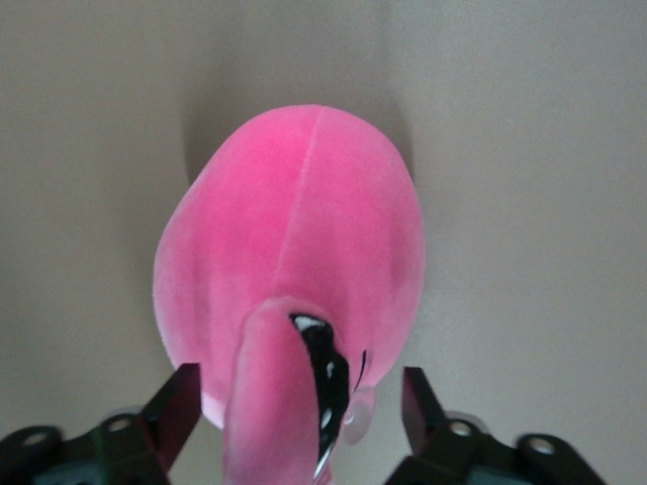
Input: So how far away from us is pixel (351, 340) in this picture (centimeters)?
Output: ~15.1 cm.
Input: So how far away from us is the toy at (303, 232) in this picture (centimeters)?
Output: ~14.2 cm.
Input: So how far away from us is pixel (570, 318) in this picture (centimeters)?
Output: ~25.8 cm.
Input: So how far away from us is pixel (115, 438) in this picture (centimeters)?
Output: ~10.5 cm.
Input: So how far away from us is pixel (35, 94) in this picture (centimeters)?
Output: ~25.9 cm.
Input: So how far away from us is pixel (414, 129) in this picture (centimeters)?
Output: ~22.6 cm.
